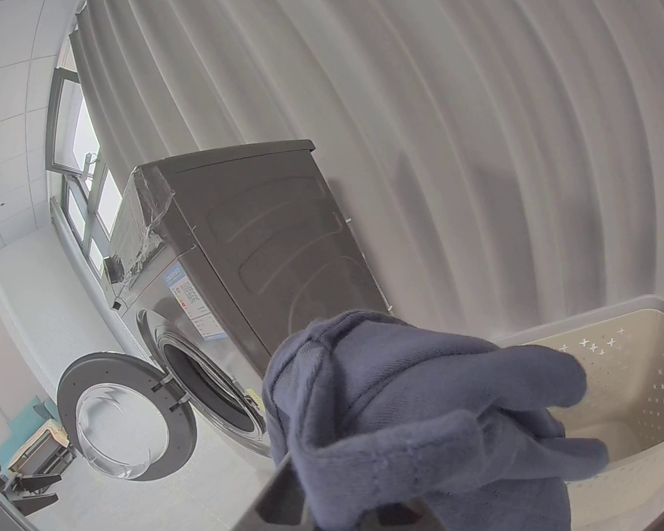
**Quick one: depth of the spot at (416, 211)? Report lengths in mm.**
684 millimetres

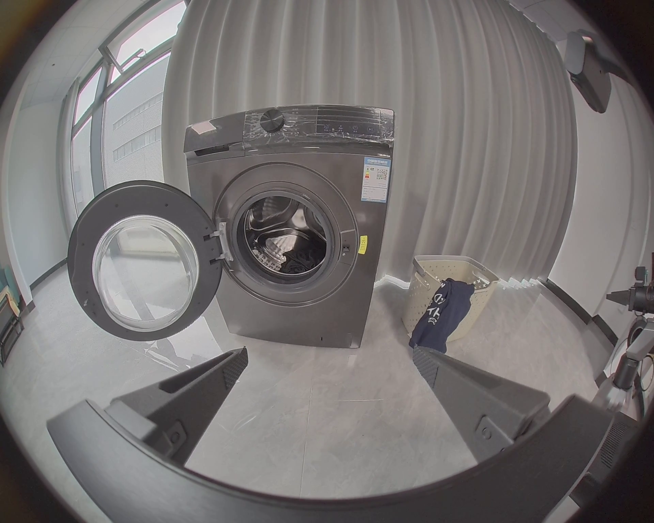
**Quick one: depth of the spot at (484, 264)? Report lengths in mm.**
1114 millimetres

